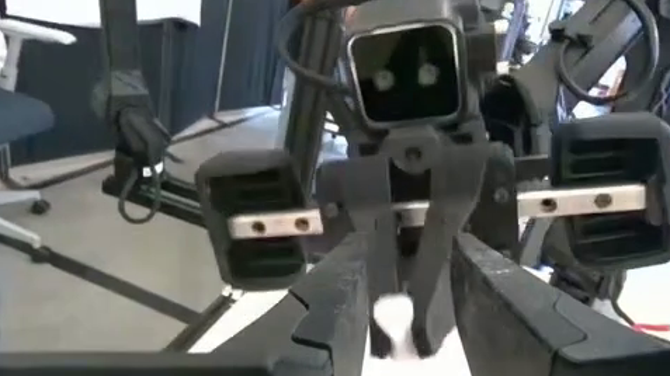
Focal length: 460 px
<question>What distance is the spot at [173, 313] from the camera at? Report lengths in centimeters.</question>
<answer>The estimated depth of the spot at [173, 313] from the camera is 171.5 centimeters.</answer>
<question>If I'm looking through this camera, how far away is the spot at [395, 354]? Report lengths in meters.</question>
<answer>The spot at [395, 354] appears at a camera distance of 0.115 meters.</answer>
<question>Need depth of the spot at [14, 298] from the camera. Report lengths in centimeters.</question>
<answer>The spot at [14, 298] is at a depth of 165.3 centimeters.</answer>
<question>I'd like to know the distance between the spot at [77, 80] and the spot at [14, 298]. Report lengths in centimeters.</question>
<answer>The distance separating the spot at [77, 80] and the spot at [14, 298] is roughly 127.8 centimeters.</answer>
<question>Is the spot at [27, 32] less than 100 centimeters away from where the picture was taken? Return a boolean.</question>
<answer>False</answer>
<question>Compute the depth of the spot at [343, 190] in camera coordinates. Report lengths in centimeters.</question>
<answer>The distance from the camera to the spot at [343, 190] is 16.7 centimeters.</answer>
